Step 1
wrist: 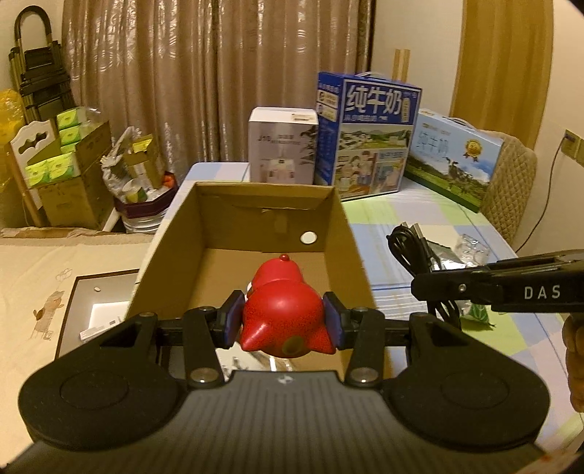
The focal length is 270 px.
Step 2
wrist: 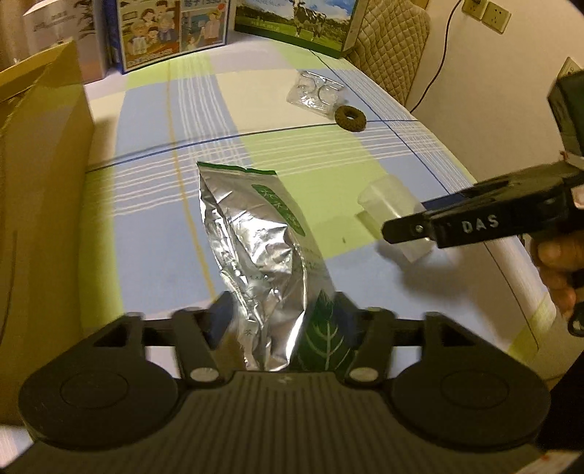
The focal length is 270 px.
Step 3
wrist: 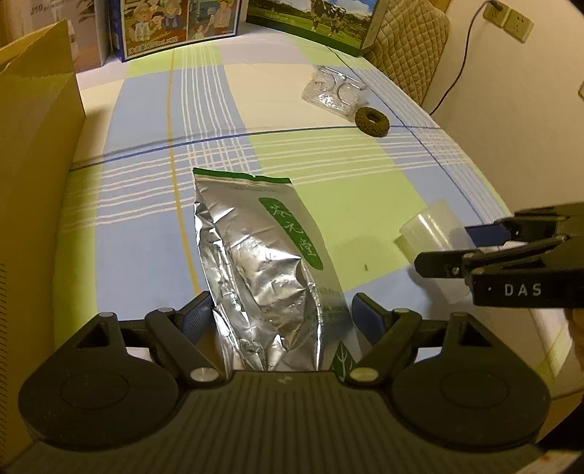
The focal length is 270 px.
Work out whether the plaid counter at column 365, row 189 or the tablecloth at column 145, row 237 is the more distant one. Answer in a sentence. Of the plaid counter at column 365, row 189 and the tablecloth at column 145, row 237, the one sitting further away is the plaid counter.
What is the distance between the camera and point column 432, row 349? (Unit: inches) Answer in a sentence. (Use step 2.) Point column 432, row 349 has a depth from the camera of 2.6 inches.
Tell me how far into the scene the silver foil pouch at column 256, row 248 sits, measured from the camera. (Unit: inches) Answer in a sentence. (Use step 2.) The camera is separated from the silver foil pouch at column 256, row 248 by 5.7 inches.
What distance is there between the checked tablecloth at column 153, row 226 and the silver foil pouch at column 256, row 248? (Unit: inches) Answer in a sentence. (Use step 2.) The straight-line distance between the checked tablecloth at column 153, row 226 and the silver foil pouch at column 256, row 248 is 4.8 inches.
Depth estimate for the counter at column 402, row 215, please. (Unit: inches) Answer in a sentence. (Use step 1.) The range from the camera to the counter at column 402, row 215 is 23.1 inches.
